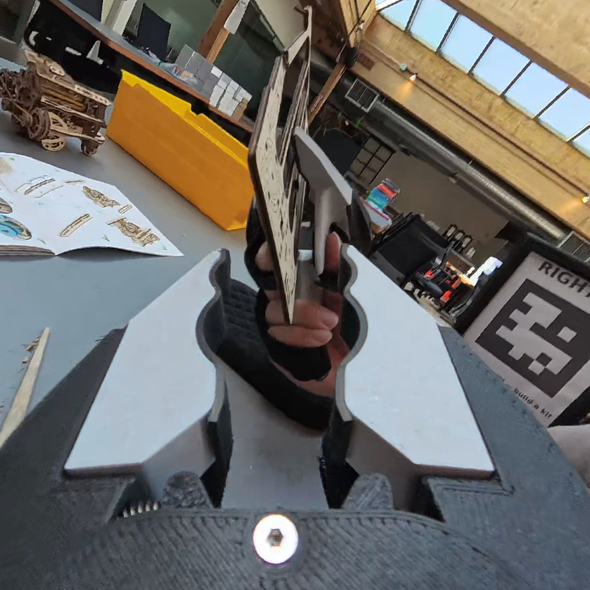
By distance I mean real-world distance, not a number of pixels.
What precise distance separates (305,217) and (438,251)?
7.576 ft

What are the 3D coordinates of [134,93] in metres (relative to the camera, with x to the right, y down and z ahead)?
(-0.248, -0.313, 0.551)

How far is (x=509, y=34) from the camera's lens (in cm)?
358.2

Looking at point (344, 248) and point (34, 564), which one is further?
point (344, 248)

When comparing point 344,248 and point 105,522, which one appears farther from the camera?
point 344,248

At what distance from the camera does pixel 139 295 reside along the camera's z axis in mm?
310

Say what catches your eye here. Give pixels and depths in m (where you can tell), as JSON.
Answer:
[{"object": "yellow bin", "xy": [180, 153], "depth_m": 0.562}, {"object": "assembled wooden model vehicle", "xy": [52, 110], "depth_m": 0.396}, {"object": "thin laser-cut wooden sheet", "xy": [277, 176]}, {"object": "grey table", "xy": [133, 295], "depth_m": 0.303}]

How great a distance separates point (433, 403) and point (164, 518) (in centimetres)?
5.2

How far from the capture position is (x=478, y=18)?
3660 mm

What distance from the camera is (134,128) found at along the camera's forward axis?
1.873 ft

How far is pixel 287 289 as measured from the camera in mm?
164

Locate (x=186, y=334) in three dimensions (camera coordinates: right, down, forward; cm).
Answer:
(-2.7, 0.9, 9.1)

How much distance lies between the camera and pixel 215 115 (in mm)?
3255

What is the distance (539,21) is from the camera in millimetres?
3485

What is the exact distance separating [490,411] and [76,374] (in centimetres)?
8.6

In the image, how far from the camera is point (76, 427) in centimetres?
6.9

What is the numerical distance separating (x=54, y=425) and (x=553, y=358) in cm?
77.1
